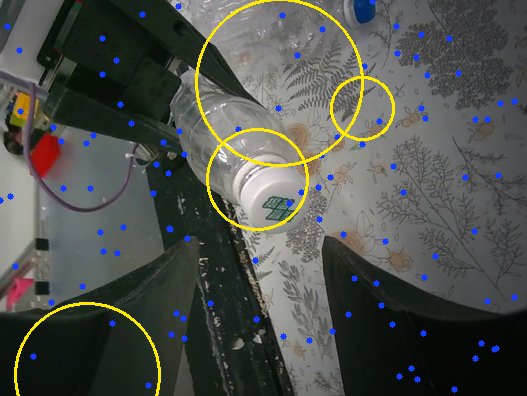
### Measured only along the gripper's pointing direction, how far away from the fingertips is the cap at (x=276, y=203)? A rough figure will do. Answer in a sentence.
Counting only the direction the gripper points, the cap at (x=276, y=203) is ahead of the jaw tips by 1 centimetre.

